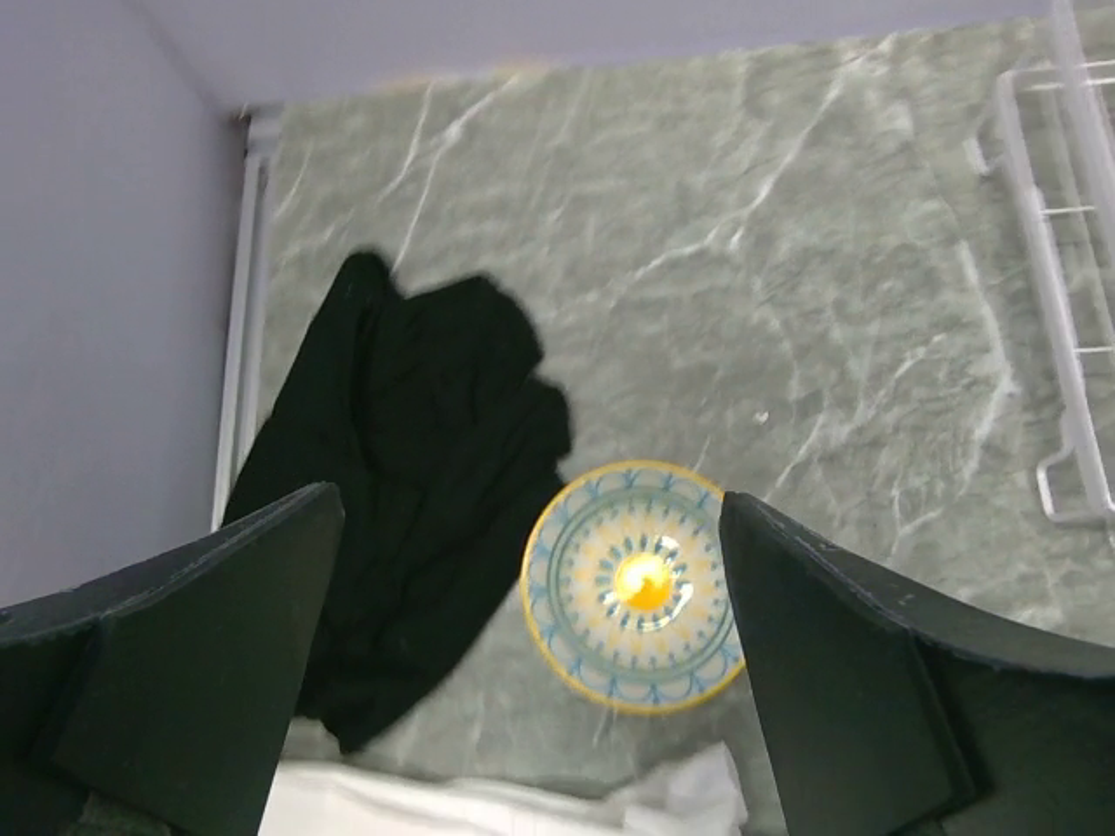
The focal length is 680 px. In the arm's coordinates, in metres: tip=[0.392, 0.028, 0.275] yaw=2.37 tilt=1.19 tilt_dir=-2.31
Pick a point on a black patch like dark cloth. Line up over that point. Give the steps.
Black patch like dark cloth: pixel (418, 471)
Where the gripper would land: (587, 586)
Offset right in the picture ≈ -0.097 m
Offset up in the picture ≈ 0.064 m
Picture right, in the arm's axes = (cos(yaw), sin(yaw)) = (cos(2.37), sin(2.37)) = (-0.717, 0.697)
Picture up, in the arm's axes = (-sin(yaw), cos(yaw)) = (-0.697, -0.717)
Move = offset right · picture right + offset up · picture up = -0.097 · (-0.717, 0.697) + 0.064 · (-0.697, -0.717) = (0.025, -0.113) m
New position = tip + move = (0.392, 0.028) + (0.025, -0.113) = (0.417, -0.085) m
Length of the move = √(0.025² + (-0.113)²) = 0.116 m
Lined up before moving (within 0.02 m)? 0.116 ≥ 0.02, so no
